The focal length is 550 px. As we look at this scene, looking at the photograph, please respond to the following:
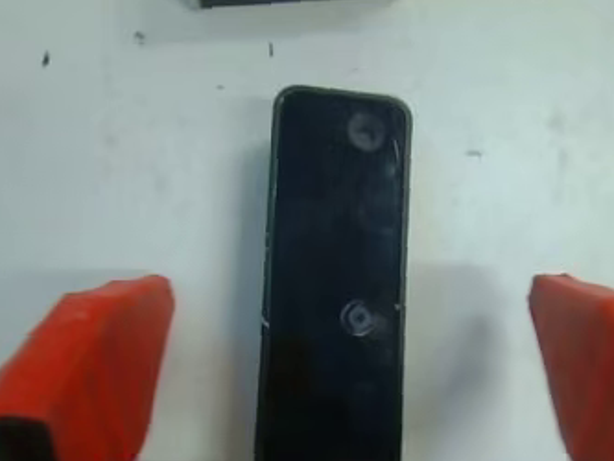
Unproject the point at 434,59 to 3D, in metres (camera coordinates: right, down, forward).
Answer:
(0.029, -0.038, 0.132)

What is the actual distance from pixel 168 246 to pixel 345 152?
1.60 inches

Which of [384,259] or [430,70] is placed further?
[430,70]

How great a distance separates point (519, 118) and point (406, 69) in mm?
28

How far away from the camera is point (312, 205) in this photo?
0.352 feet

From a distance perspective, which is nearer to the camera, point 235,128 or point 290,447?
point 290,447

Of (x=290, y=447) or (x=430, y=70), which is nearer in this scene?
(x=290, y=447)

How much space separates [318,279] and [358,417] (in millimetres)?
27

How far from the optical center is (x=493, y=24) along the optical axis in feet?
0.443

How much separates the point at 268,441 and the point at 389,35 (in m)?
0.092

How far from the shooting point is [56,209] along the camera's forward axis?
117mm

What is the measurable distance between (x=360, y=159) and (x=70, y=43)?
65mm

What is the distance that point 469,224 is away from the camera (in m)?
0.123

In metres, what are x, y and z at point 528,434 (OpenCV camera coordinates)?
(0.048, 0.044, 0.111)

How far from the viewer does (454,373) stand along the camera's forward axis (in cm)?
11.4

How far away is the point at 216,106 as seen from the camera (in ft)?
0.412

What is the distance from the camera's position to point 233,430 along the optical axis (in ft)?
0.353

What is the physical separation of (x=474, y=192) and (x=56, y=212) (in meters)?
0.088

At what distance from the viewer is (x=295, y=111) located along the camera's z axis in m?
0.111

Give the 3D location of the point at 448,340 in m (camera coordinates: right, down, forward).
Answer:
(0.031, 0.023, 0.115)

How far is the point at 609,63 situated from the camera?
135mm
